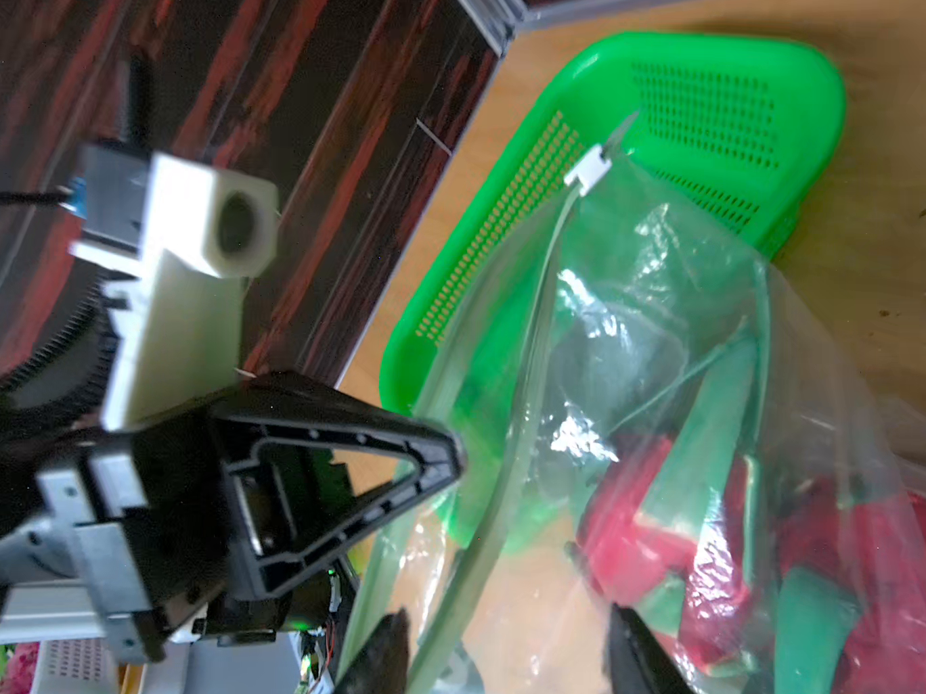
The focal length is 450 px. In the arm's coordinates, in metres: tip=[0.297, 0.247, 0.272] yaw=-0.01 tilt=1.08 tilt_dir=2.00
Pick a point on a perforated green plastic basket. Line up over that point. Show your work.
Perforated green plastic basket: at (738, 124)
Where the gripper would land: (766, 628)
Gap right in the picture ≈ 0.064 m (as if seen from straight overhead; perspective puts the point's pixel left of the landing spot)
Gap up in the picture ≈ 0.311 m
Picture right, in the arm's axes = (cos(yaw), sin(yaw)) = (cos(-0.01), sin(-0.01)) = (1.000, -0.010)
Picture up, in the arm's axes = (-sin(yaw), cos(yaw)) = (0.010, 1.000)
Move = gap right · picture right + gap up · picture up = 0.064 · (1.000, -0.010) + 0.311 · (0.010, 1.000) = (0.067, 0.310) m
New position = tip + move = (0.297, 0.247) + (0.067, 0.310) = (0.364, 0.557) m
Distance to move = √(0.067² + 0.310²) = 0.317 m
Already lined up (within 0.02 m)? 0.317 ≥ 0.02, so no
